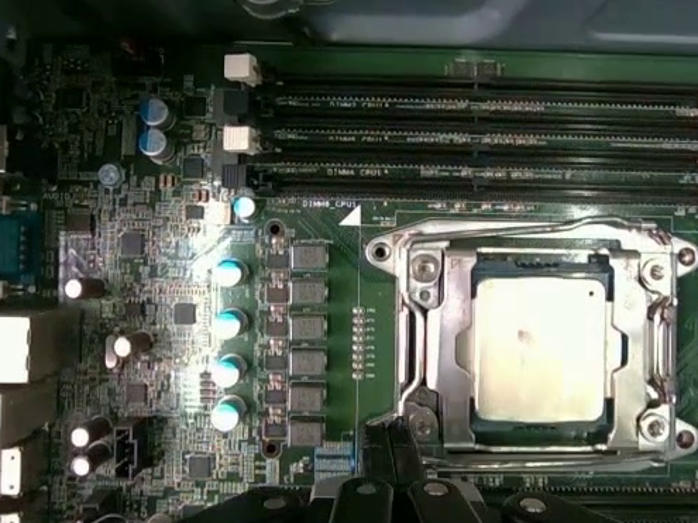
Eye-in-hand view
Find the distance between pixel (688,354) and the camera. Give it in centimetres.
17.0
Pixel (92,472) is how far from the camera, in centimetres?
16.7
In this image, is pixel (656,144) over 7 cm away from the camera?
Yes.
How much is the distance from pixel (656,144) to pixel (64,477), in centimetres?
20.5
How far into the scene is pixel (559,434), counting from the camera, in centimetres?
16.8
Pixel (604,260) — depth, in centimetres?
16.4
